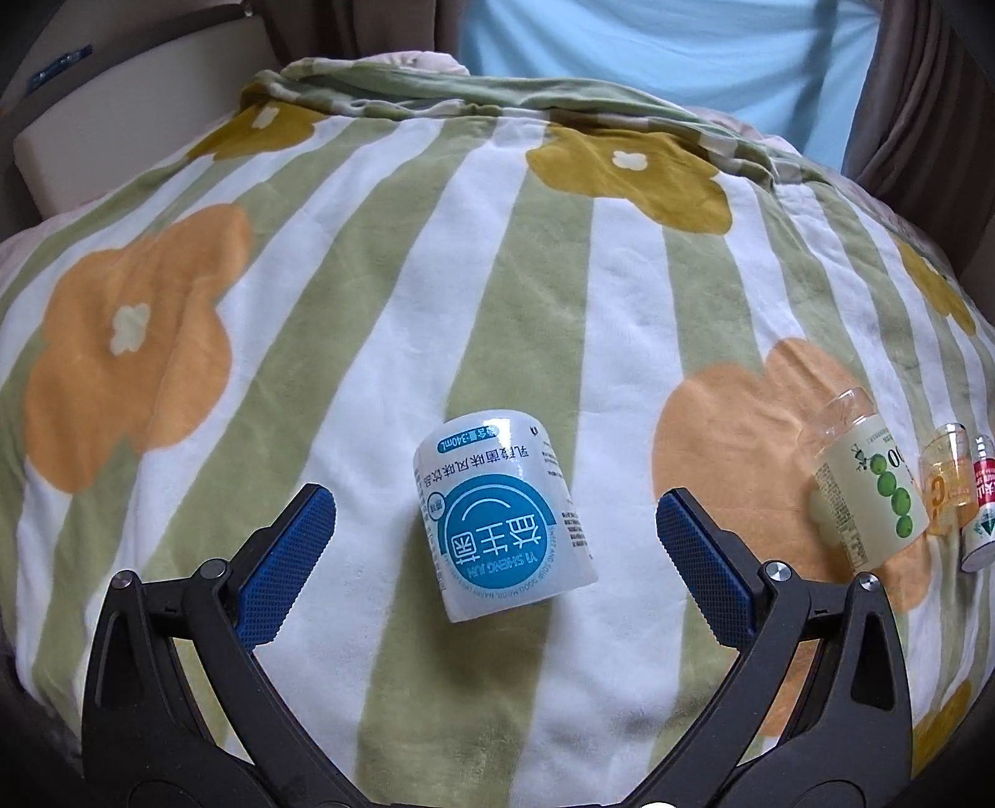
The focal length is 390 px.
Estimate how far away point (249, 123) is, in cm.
40.6
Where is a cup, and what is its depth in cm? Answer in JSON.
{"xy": [501, 513], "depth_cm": 12.5}
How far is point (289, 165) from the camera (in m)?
0.35
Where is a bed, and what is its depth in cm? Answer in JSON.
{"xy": [349, 261], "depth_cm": 28.0}
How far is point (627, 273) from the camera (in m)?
0.28
